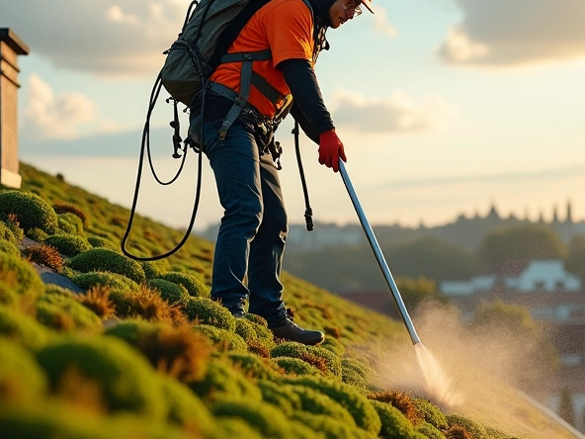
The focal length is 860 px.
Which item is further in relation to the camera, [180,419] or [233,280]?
[233,280]

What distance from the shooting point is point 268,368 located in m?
5.88

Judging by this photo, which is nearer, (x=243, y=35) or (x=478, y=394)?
(x=243, y=35)

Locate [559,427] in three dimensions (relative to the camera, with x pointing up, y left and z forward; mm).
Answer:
(-3031, -3893, 12274)

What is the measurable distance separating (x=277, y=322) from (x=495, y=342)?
13.3m

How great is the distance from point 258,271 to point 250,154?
117 cm

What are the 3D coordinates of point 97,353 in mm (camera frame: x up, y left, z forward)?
(-593, 861, 3887)

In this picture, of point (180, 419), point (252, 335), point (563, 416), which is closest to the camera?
point (180, 419)

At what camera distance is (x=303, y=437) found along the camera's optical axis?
14.5 feet

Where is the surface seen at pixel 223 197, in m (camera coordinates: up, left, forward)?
(0.19, 0.59, 7.54)

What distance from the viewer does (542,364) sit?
168 ft

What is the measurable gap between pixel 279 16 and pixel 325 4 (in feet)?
2.14

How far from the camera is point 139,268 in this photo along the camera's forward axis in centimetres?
845

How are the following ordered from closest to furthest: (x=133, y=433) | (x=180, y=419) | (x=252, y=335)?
(x=133, y=433) → (x=180, y=419) → (x=252, y=335)

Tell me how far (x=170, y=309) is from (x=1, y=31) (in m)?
7.42

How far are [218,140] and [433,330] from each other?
26.5 feet

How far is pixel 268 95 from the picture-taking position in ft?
25.5

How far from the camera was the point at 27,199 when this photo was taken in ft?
29.9

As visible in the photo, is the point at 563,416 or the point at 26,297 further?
the point at 563,416

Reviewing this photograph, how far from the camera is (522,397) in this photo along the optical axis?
45.5ft

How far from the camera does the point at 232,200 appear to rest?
294 inches

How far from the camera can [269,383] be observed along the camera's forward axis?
17.1ft

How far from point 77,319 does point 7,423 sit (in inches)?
80.0
